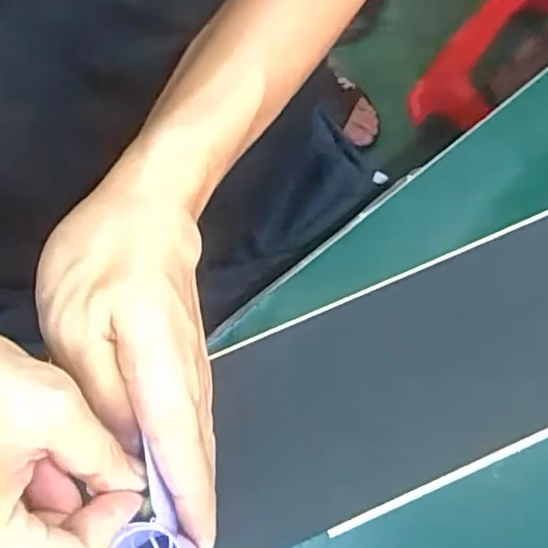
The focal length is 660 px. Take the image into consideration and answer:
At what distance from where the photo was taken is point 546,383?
0.35m

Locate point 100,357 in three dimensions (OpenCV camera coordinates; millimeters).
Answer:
(-68, 33, 246)

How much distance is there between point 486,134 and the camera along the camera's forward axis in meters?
0.41

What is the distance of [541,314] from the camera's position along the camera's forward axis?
1.198 feet

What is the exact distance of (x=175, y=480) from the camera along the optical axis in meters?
0.25

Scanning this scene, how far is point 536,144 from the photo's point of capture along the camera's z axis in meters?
0.42

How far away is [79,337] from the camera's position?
240mm

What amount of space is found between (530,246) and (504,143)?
7.2 centimetres

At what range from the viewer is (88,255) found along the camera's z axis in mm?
249

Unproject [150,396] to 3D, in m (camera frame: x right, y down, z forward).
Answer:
(-0.048, 0.048, 0.245)

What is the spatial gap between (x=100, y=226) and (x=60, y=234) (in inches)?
0.64

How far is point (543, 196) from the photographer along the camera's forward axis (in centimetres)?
40.4

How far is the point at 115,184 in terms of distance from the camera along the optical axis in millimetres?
267

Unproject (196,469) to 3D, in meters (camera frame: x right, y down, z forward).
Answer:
(-0.031, 0.078, 0.252)
